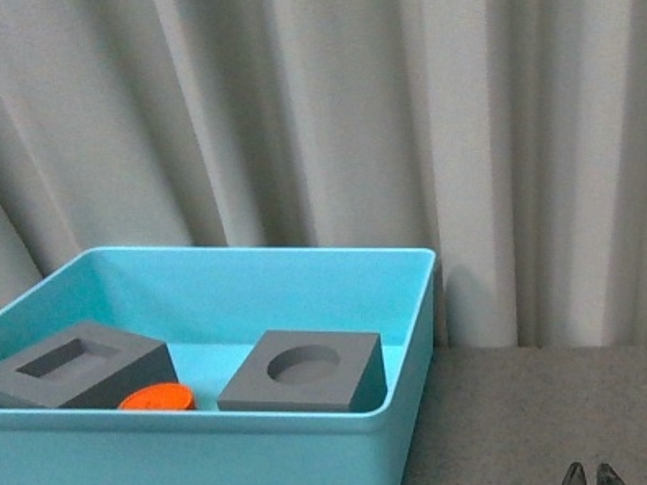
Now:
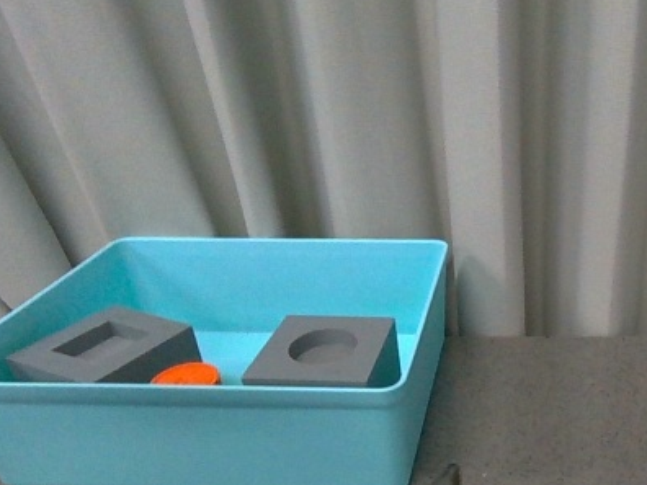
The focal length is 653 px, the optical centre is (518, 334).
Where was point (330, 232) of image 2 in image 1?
[313, 239]
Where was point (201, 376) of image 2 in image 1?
[174, 398]
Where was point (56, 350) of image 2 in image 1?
[20, 370]
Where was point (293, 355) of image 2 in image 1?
[272, 374]
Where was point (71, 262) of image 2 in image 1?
[40, 271]
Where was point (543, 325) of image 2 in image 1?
[535, 335]
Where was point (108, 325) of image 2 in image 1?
[77, 342]
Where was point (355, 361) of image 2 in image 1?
[337, 381]
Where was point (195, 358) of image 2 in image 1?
[169, 377]
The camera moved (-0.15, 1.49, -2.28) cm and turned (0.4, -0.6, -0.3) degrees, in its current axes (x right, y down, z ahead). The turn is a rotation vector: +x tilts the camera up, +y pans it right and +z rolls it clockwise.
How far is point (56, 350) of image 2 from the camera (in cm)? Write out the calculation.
Match in image 1: (20, 370)
Lens distortion: too large to triangulate
Depth by eye ≈ 48.6 cm
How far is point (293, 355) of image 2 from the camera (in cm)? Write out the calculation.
Match in image 1: (272, 374)
Lens distortion: small
With the camera's turn undone = (272, 374) rotated by (-0.4, 0.6, 0.3) degrees = (279, 377)
Disparity in y = 377 - 355 = 22 px
Pixels from centre = 377 - 334 = 43 px
Depth = (focal length × move down - pixels from centre × move ahead) / disparity = (653 × 1.49 - 43 × (-2.28)) / 22 = (972.97 - (-98.04)) / 22 = 1071.01 / 22 = 48.7 cm
